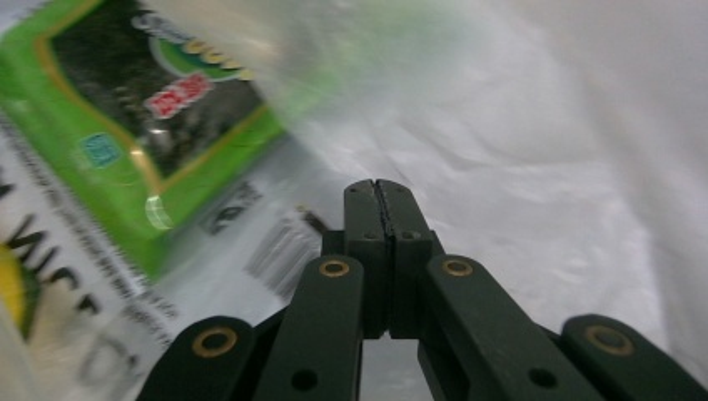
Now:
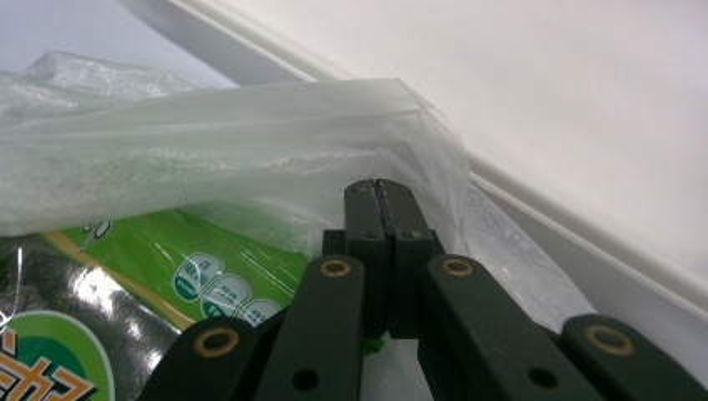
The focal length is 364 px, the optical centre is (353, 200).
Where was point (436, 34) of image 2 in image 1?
out of view
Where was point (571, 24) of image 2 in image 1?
out of view
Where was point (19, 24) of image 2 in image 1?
out of view
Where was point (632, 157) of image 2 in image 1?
out of view
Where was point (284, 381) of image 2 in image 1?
on the gripper
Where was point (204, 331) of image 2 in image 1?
on the gripper
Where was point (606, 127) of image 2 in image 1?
out of view
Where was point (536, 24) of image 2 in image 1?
out of view
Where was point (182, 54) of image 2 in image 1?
out of view
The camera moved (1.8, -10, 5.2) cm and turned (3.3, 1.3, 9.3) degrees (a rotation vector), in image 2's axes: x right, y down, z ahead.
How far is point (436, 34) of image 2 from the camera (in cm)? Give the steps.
Match in image 1: out of view, so can't triangulate
Depth by eye ~ 14.0 cm
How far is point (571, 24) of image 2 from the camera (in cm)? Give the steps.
Match in image 1: out of view, so can't triangulate
Depth by eye ~ 13.6 cm
